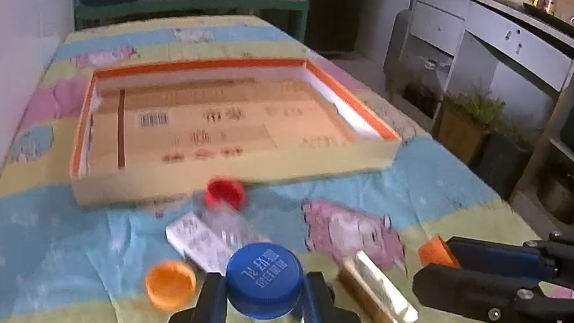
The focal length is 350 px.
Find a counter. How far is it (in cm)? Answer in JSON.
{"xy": [522, 48], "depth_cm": 89.5}
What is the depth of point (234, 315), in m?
0.196
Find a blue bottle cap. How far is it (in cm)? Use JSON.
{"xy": [264, 279], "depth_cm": 12.2}
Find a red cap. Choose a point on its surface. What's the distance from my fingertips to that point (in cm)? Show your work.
Where the fingertips would meet: at (264, 282), depth ~ 13.1 cm
Red cap: at (224, 192), depth ~ 27.1 cm
Ahead = object depth - fingertip depth = 27.1 - 13.1 = 14.0 cm
Right of the fingertips ~ -3.2 cm
Down from the fingertips ~ -3.5 cm
Distance = sqrt(ahead**2 + right**2 + down**2) = sqrt(14.0**2 + (-3.2)**2 + (-3.5)**2) = 14.8 cm
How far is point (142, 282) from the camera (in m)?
0.204
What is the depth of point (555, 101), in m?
1.058
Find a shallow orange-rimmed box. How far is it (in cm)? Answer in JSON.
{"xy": [236, 132], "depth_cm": 34.5}
